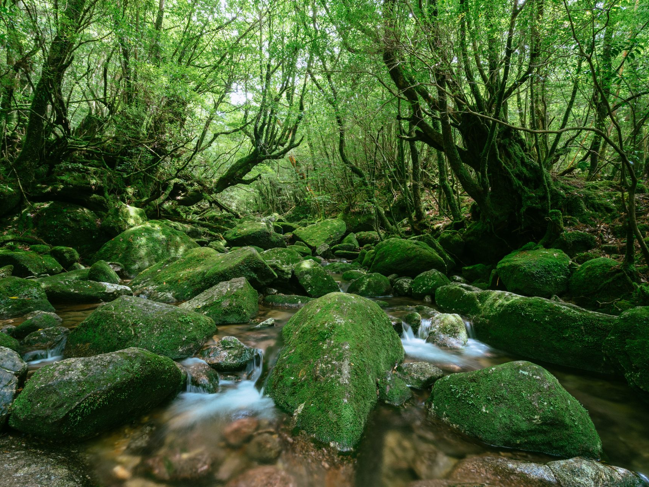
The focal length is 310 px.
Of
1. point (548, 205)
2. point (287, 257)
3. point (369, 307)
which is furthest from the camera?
point (287, 257)

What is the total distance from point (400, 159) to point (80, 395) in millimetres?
10204

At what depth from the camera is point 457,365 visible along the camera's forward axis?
4165 mm

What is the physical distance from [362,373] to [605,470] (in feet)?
6.02

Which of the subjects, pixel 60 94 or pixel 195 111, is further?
pixel 195 111

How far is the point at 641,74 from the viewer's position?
5589 mm

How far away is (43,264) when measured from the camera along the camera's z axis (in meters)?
6.73

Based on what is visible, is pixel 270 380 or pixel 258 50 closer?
pixel 270 380

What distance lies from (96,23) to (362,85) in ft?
24.0

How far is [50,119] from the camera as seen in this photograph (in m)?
8.30

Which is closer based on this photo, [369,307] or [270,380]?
[270,380]

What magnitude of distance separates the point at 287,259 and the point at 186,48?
9968mm

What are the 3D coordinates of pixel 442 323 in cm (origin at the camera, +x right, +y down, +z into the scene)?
(191, 128, 495)

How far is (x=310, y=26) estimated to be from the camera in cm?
1153

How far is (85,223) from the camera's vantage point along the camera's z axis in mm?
8853

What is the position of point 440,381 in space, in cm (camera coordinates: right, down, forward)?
(118, 139, 310)

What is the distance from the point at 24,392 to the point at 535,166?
31.0 feet

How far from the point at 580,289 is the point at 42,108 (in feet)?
40.6

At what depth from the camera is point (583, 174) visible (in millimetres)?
10405

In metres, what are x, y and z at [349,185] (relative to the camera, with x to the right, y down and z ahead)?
(1.35, -3.04, 16.24)

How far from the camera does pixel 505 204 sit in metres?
7.46

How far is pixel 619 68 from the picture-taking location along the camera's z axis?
170 inches

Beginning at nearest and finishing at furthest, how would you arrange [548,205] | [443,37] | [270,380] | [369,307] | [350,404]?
[350,404] → [270,380] → [369,307] → [443,37] → [548,205]
